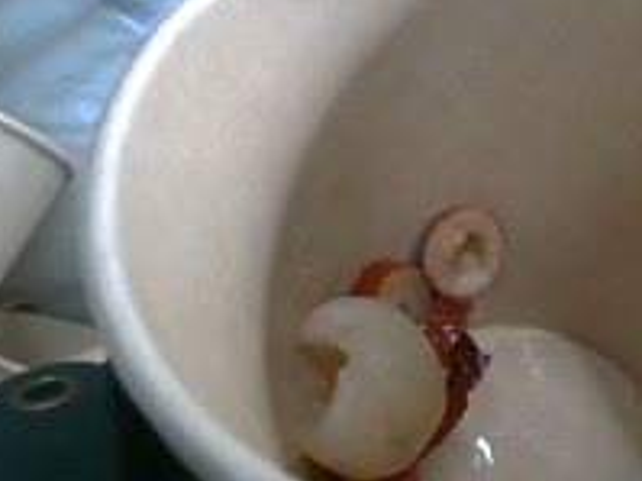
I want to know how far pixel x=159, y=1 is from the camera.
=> 9.1 in
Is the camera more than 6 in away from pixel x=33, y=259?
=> yes
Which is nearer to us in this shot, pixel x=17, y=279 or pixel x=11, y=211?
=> pixel x=11, y=211
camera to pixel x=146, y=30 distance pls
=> 9.3 in
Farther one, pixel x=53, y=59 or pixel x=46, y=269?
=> pixel x=46, y=269
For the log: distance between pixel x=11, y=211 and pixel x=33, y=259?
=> 2.6 in
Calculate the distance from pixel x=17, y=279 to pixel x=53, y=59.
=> 3.8 in
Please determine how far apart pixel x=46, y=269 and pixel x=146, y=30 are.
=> 4.3 in
